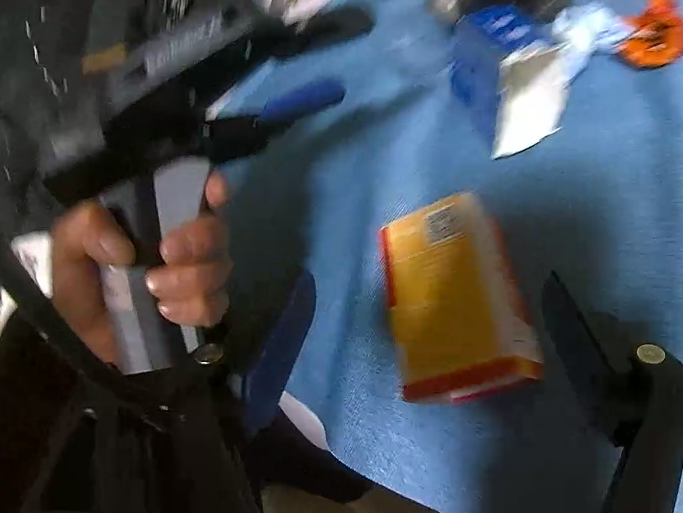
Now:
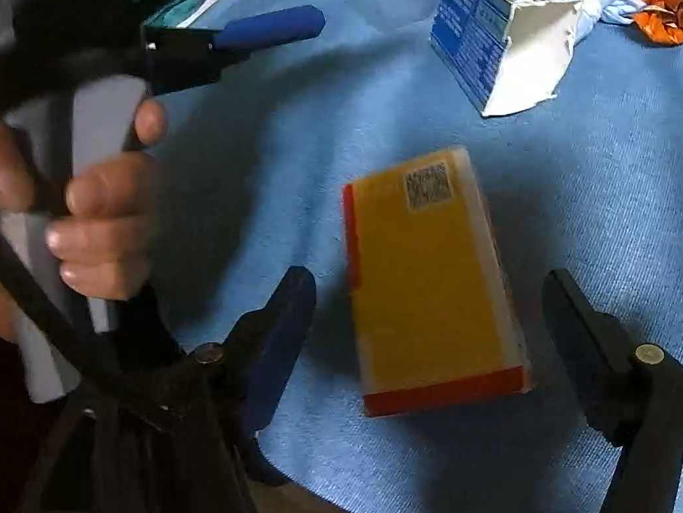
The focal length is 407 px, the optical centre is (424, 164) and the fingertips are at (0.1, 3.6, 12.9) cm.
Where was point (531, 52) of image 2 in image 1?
[529, 96]
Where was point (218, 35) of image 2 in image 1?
[259, 117]
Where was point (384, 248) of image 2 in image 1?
[411, 275]
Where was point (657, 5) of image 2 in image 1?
[646, 28]
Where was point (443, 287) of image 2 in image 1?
[454, 299]
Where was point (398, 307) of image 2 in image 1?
[420, 316]
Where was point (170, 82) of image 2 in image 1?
[227, 154]
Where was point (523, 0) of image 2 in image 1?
[511, 58]
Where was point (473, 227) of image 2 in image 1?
[479, 255]
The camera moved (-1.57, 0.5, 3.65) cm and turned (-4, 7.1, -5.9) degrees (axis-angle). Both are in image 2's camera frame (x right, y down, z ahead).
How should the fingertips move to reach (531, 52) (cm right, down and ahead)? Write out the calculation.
Same point in image 1: (529, 96)
Lens distortion: small
Corrected for the turn = (529, 96) rotated by (4, -7.1, 5.9) degrees = (485, 77)
Parallax in x = 485 - 531 = -46 px
Pixels from centre = 485 - 424 = 61 px
Depth = (focal length * move right - pixels from centre * move ahead) / parallax = (407 * (-1.57) - 61 * 3.65) / (-46) = (-638.99 - 222.65) / (-46) = -861.64 / (-46) = 18.7 cm
Right of the camera ≈ 5.2 cm
Down from the camera ≈ -5.4 cm
Offset = (right, down, depth) - fingertips = (5.2, -5.4, 18.7) - (0.1, 3.6, 12.9) = (5.1, -9.0, 5.8) cm
If I closed now, would that point be between the fingertips? no
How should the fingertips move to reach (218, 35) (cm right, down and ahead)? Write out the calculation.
Same point in image 1: (259, 117)
Lens distortion: too large to triangulate
Depth ≈ 17.6 cm
Right of the camera ≈ -10.3 cm
Down from the camera ≈ -6.4 cm
Offset = (right, down, depth) - fingertips = (-10.3, -6.4, 17.6) - (0.1, 3.6, 12.9) = (-10.4, -10.0, 4.7) cm
If I closed now, would that point be between the fingertips? no
